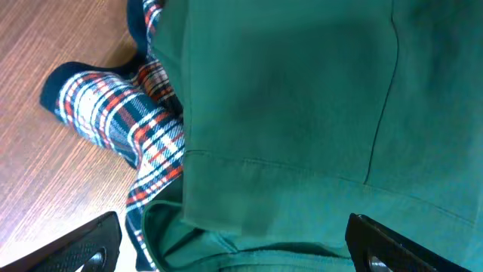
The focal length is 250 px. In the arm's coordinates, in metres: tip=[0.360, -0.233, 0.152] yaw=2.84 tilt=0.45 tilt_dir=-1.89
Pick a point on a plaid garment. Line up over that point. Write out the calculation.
Plaid garment: at (119, 109)
Where the gripper would land: (238, 171)
Error right in the picture ≈ -0.093 m
Error up in the picture ≈ 0.056 m
Picture right, in the arm's axes = (cos(yaw), sin(yaw)) = (cos(2.84), sin(2.84)) = (-0.955, 0.297)
Picture up, in the arm's axes = (-sin(yaw), cos(yaw)) = (-0.297, -0.955)
Move = error right · picture right + error up · picture up = -0.093 · (-0.955, 0.297) + 0.056 · (-0.297, -0.955) = (0.072, -0.081) m
Goal = tip + move = (0.360, -0.233) + (0.072, -0.081) = (0.432, -0.314) m
Distance to move = √(0.072² + (-0.081)²) = 0.108 m
Lined up before the move (within 0.02 m)? 0.108 ≥ 0.02, so no
